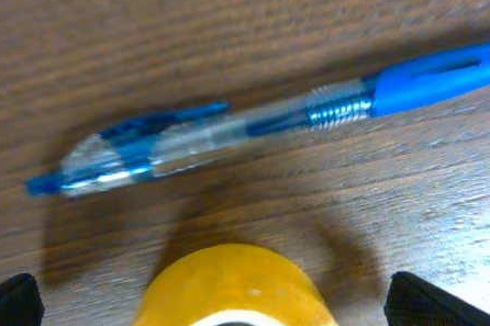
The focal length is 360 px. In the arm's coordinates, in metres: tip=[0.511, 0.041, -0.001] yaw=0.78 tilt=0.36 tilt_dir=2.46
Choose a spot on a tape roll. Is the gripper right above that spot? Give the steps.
Tape roll: pixel (233, 284)
Going straight down, the gripper lands at: (214, 291)
Error right in the image ≈ 0.005 m
Error up in the image ≈ 0.008 m
Image right, in the arm's axes = (cos(yaw), sin(yaw)) = (cos(0.78), sin(0.78)) = (0.711, 0.703)
Image up, in the arm's axes = (-sin(yaw), cos(yaw)) = (-0.703, 0.711)
Move = error right * image right + error up * image up = 0.005 * (0.711, 0.703) + 0.008 * (-0.703, 0.711) = (-0.002, 0.009) m
Target = tip + move = (0.511, 0.041) + (-0.002, 0.009) = (0.509, 0.050) m
Length of the move = sqrt((-0.002)^2 + 0.009^2) = 0.009 m
Lined up (within 0.02 m)? 0.009 < 0.02, so yes
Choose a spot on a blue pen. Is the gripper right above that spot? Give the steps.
Blue pen: pixel (165, 143)
Going straight down, the gripper lands at: (214, 291)
Error right in the image ≈ -0.012 m
Error up in the image ≈ 0.040 m
Image right, in the arm's axes = (cos(yaw), sin(yaw)) = (cos(0.78), sin(0.78)) = (0.711, 0.703)
Image up, in the arm's axes = (-sin(yaw), cos(yaw)) = (-0.703, 0.711)
Move = error right * image right + error up * image up = -0.012 * (0.711, 0.703) + 0.040 * (-0.703, 0.711) = (-0.037, 0.020) m
Target = tip + move = (0.511, 0.041) + (-0.037, 0.020) = (0.474, 0.061) m
Length of the move = sqrt((-0.037)^2 + 0.020^2) = 0.042 m
Lined up (within 0.02 m)? 0.042 >= 0.02, so no
